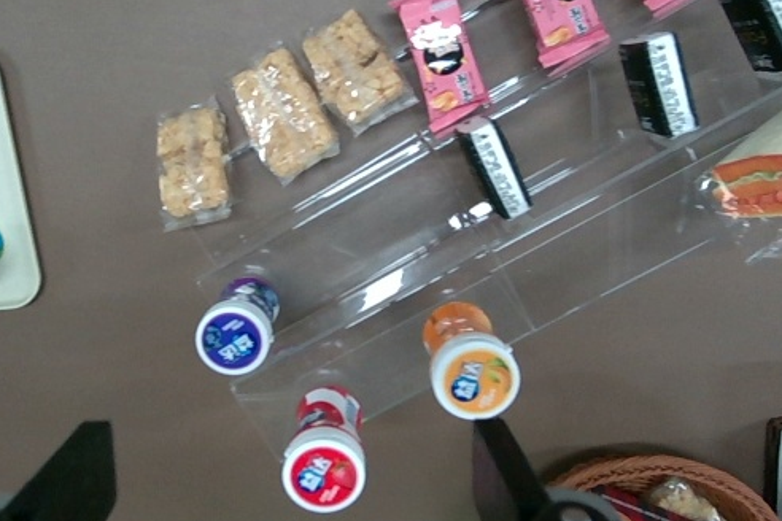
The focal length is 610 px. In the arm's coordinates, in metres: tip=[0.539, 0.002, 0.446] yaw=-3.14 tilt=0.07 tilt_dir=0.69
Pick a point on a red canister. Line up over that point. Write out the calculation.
Red canister: pixel (325, 464)
Spot straight below the gripper: (354, 191)
Offset right in the image: about -0.014 m
Offset up in the image: about -0.151 m
Image right, in the arm's axes = (cos(yaw), sin(yaw)) = (cos(-3.14), sin(-3.14)) = (-1.000, -0.002)
Image up, in the arm's axes = (-sin(yaw), cos(yaw)) = (0.002, -1.000)
Move = offset right * image right + offset up * image up = -0.014 * (-1.000, -0.002) + (-0.151) * (0.002, -1.000) = (0.014, 0.151) m
Goal = tip + move = (0.539, 0.002) + (0.014, 0.151) = (0.553, 0.153) m
Distance to move = sqrt(0.014^2 + 0.151^2) = 0.152 m
Lined up before the move (within 0.02 m)? 0.152 >= 0.02, so no
